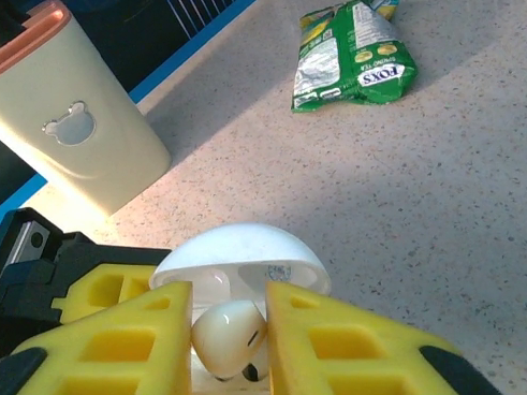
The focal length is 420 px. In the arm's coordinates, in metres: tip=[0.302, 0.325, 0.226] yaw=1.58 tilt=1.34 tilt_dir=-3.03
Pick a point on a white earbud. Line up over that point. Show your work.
White earbud: at (228, 337)
Spot straight below the gripper: (229, 304)
Error right in the image: about -0.001 m
Error up in the image: about -0.008 m
Image right, in the arm's axes = (cos(yaw), sin(yaw)) = (cos(1.58), sin(1.58)) = (-0.009, 1.000)
Image up, in the arm's axes = (-sin(yaw), cos(yaw)) = (-1.000, -0.009)
Move = error right * image right + error up * image up = -0.001 * (-0.009, 1.000) + (-0.008) * (-1.000, -0.009) = (0.008, -0.001) m
Target = tip + move = (0.302, 0.325) + (0.008, -0.001) = (0.310, 0.324) m
Distance to move = sqrt(0.008^2 + (-0.001)^2) = 0.008 m
Lined up before moving (within 0.02 m)? 0.008 < 0.02, so yes
